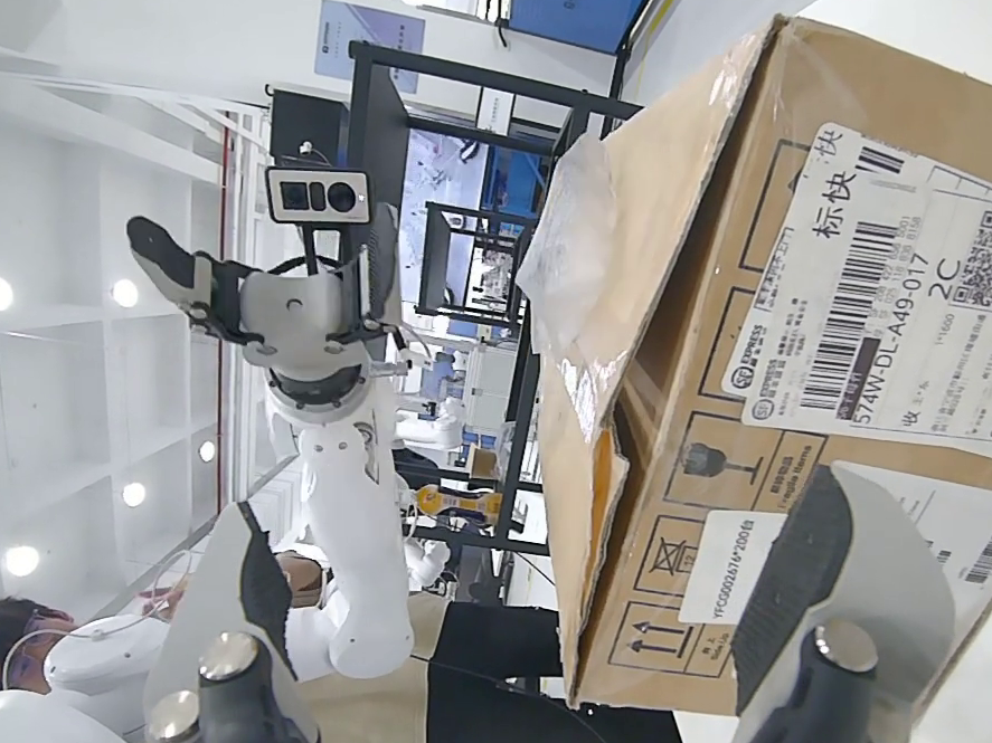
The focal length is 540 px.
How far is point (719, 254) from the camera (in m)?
0.152
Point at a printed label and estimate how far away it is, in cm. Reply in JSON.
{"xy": [738, 540], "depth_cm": 19.2}
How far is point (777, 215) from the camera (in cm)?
14.8
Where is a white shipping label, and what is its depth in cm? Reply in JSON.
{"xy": [917, 306], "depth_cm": 16.1}
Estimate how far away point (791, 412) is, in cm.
17.3
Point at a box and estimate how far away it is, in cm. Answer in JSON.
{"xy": [838, 249], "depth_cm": 15.3}
